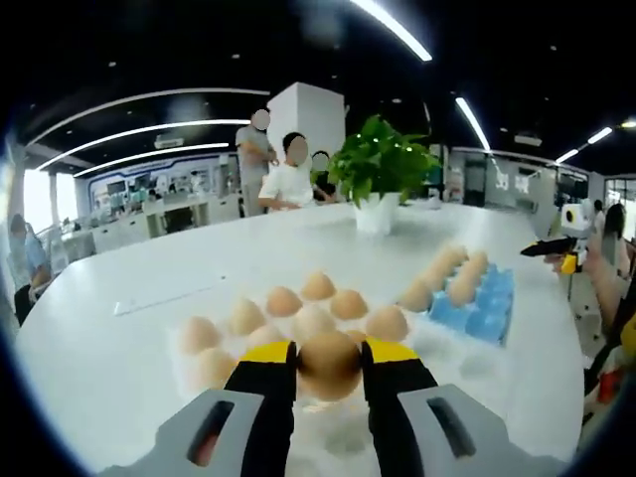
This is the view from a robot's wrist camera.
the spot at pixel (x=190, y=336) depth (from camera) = 15cm
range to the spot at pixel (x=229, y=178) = 275cm
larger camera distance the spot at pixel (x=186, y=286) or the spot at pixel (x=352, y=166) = The spot at pixel (x=352, y=166)
